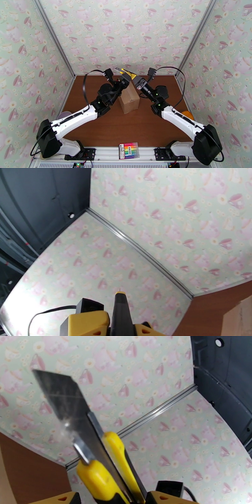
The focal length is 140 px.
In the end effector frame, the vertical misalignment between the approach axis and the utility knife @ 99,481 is 38 mm up.
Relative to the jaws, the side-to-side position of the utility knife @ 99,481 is 8 mm left.
